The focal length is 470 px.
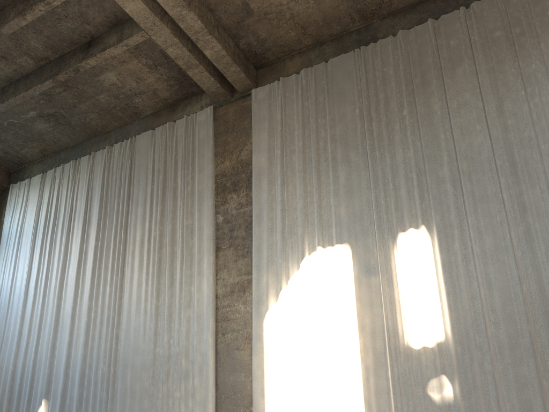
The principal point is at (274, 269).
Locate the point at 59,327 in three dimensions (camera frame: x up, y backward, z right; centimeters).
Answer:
(-144, -1176, -536)

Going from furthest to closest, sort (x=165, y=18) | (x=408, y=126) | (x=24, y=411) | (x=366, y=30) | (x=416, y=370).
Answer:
(x=24, y=411) > (x=366, y=30) > (x=165, y=18) > (x=408, y=126) > (x=416, y=370)

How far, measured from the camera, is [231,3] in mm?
9501

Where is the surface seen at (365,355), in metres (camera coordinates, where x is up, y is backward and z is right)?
(-1.44, -7.95, 1.54)

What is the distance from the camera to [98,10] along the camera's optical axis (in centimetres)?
958

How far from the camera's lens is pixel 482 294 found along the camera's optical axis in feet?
24.0

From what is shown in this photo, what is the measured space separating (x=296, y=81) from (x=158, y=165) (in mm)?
3941

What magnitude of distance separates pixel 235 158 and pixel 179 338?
13.9ft

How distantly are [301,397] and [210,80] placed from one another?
23.9ft

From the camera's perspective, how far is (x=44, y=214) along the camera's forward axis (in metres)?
13.4

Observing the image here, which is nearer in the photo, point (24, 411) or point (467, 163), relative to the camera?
point (467, 163)

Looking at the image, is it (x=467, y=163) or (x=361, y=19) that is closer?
(x=467, y=163)

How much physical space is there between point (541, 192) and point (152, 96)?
926cm

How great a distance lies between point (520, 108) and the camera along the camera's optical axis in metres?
7.84

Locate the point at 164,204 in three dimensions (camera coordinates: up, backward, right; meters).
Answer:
(1.57, -11.29, -2.64)

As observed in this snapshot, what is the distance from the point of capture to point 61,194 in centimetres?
1330

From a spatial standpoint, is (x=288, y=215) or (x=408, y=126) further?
(x=288, y=215)

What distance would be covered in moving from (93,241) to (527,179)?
32.2 feet

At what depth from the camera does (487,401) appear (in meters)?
6.87

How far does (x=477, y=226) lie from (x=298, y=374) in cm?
393

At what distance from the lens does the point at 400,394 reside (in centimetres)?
755

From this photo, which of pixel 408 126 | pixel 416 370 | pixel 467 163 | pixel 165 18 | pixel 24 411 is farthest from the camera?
pixel 24 411

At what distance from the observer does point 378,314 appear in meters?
8.06
